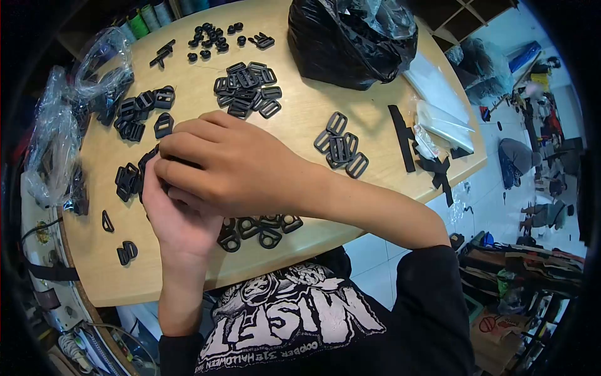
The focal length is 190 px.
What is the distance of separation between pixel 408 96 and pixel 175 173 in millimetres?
434

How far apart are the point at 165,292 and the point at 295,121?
30.9 cm

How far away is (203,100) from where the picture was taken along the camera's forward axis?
10.19 inches

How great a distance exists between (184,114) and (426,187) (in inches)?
18.37

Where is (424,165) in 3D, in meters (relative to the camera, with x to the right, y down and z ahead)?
(0.256, -0.065, 0.326)

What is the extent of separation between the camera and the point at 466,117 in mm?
355

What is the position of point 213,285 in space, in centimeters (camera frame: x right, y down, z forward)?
(-13.7, 14.1, 26.5)

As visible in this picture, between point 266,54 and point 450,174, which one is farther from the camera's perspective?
point 450,174

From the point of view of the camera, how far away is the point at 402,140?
0.321 meters

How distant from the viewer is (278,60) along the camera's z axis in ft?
0.931

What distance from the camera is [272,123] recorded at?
0.909ft

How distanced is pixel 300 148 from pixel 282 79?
130 mm

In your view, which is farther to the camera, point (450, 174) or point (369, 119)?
point (450, 174)

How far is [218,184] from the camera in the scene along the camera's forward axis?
0.126 meters

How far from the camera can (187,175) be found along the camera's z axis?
124 mm

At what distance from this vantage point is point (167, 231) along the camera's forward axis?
0.146 metres

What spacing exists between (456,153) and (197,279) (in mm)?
565

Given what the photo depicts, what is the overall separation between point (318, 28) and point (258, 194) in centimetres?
26.6

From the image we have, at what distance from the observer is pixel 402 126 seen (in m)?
0.320

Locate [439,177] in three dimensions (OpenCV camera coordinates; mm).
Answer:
(310, -44, 339)
